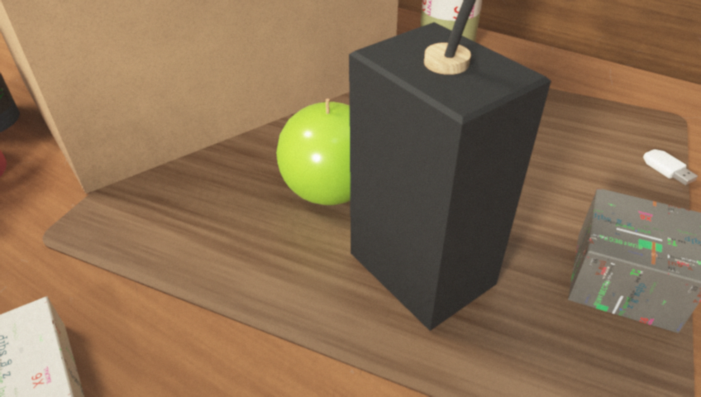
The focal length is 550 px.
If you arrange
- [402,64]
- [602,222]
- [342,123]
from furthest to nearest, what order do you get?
[342,123]
[602,222]
[402,64]

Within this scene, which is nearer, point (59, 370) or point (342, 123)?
point (59, 370)

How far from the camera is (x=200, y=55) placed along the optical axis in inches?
16.05

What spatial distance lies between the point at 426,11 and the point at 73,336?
0.431m

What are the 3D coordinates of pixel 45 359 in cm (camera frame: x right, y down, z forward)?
(-15.4, 8.1, 27.8)

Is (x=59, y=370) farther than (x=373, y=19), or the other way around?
(x=373, y=19)

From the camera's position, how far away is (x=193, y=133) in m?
0.441

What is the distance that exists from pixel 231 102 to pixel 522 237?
0.817 ft

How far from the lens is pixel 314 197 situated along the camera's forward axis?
37.5 cm

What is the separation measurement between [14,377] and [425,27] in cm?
27.0

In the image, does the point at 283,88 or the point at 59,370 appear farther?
the point at 283,88

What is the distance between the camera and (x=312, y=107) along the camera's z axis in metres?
0.377

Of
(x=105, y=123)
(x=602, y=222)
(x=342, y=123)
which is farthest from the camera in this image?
(x=105, y=123)

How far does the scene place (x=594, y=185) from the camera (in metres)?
0.417

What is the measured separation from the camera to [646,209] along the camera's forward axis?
332mm

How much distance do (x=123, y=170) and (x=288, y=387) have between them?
0.225m

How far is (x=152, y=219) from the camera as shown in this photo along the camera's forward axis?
0.392 m

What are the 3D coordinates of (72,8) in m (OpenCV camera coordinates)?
(-0.172, -0.117, 0.339)

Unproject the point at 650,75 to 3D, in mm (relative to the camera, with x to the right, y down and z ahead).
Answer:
(297, -121, 543)

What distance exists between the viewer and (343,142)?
14.07 inches

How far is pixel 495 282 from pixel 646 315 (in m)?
0.086

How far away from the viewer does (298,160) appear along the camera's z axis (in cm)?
36.1

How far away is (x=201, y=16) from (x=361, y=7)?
0.146 meters
